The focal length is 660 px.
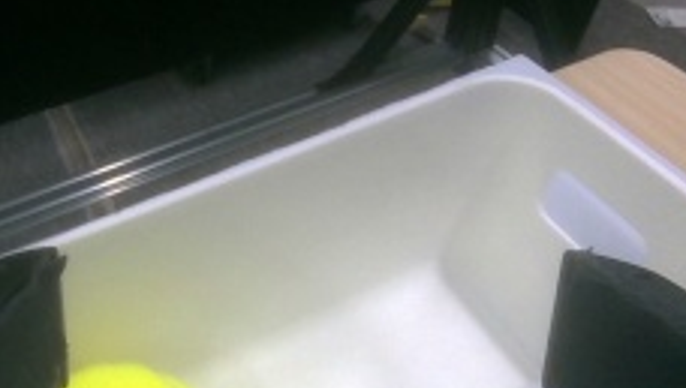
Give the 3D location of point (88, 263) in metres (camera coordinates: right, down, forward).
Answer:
(-0.071, 0.019, 0.176)

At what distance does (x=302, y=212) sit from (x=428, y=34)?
1427 mm

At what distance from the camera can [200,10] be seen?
45.96 inches

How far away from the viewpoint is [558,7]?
135.1 centimetres

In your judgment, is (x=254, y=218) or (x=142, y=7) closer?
(x=254, y=218)

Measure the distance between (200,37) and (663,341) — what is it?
3.958ft

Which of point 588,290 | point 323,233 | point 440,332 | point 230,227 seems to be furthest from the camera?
point 440,332

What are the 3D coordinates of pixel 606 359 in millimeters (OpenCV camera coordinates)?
(34, 22, 90)

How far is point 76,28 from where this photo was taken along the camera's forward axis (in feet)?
3.45

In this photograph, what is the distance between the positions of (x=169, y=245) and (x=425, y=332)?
0.400ft

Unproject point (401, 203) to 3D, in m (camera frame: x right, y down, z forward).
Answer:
(0.020, 0.004, 0.239)

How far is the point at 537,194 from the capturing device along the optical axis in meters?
0.24

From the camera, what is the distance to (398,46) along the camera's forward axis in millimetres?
1541

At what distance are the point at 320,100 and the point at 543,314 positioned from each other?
46.31 inches

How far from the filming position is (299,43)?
1.51 m

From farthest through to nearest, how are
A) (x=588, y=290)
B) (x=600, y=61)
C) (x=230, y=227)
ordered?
(x=600, y=61) > (x=230, y=227) > (x=588, y=290)

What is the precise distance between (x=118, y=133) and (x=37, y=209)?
0.781 feet

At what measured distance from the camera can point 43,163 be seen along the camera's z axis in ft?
3.99

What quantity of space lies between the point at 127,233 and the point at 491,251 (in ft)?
0.48

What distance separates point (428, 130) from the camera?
223mm

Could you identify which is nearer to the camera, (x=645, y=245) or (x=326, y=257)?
(x=645, y=245)

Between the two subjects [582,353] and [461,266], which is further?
[461,266]

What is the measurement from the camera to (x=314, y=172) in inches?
8.04
